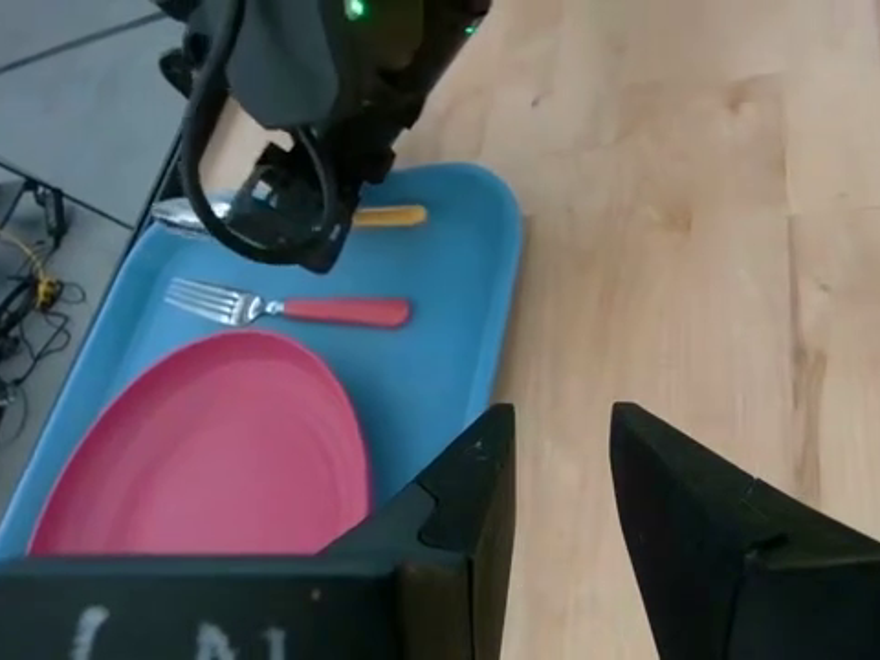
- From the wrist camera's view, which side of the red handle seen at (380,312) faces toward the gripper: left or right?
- Right
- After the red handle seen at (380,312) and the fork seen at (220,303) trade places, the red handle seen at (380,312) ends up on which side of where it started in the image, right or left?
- Left
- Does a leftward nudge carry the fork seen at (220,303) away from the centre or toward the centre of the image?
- Away from the centre
